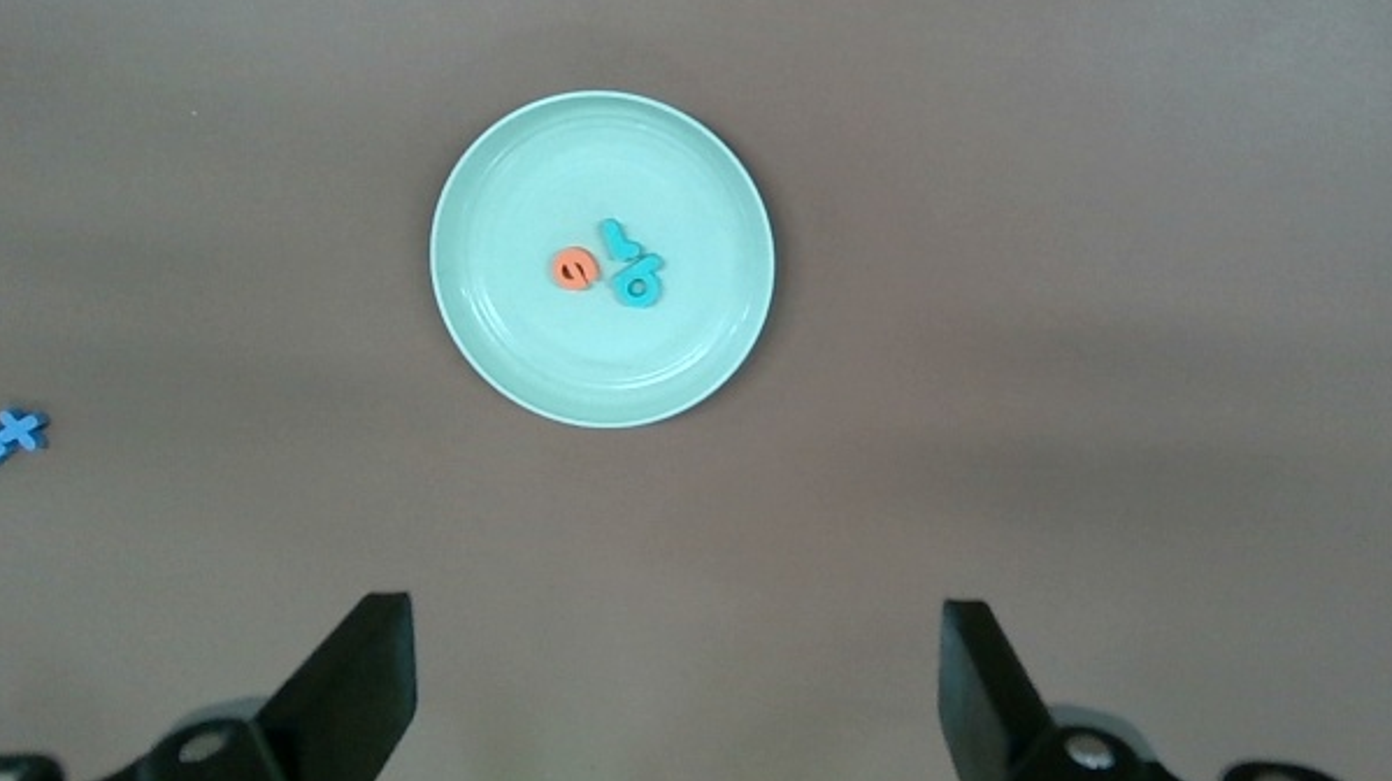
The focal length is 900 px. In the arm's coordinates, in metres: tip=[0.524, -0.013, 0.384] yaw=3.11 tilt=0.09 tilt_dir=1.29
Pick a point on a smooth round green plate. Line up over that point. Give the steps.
Smooth round green plate: at (570, 161)
Going straight down, the gripper lands at: (733, 265)
Offset right in the image ≈ -0.094 m
Offset up in the image ≈ 0.062 m
Image right, in the arm's axes = (cos(yaw), sin(yaw)) = (cos(3.11), sin(3.11)) = (-1.000, 0.032)
Image up, in the arm's axes = (-sin(yaw), cos(yaw)) = (-0.032, -1.000)
Move = offset right × image right + offset up × image up = -0.094 × (-1.000, 0.032) + 0.062 × (-0.032, -1.000) = (0.092, -0.065) m
Goal = tip + move = (0.524, -0.013) + (0.092, -0.065) = (0.616, -0.078) m
Distance to move = √(0.092² + (-0.065)²) = 0.113 m
Lined up before moving (within 0.02 m)? 0.113 ≥ 0.02, so no
